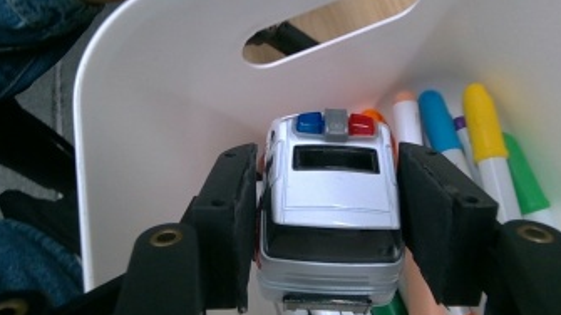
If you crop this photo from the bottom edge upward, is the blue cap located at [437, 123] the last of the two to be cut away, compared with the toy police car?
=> Yes.
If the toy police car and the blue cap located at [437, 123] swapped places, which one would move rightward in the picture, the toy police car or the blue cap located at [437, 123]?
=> The toy police car.
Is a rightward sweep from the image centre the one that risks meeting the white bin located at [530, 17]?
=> Yes.
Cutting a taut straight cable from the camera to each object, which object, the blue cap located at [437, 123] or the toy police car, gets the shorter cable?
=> The toy police car.
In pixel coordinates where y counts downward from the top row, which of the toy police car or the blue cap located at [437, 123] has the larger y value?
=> The toy police car.
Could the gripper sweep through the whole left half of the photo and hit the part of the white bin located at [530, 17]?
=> No.
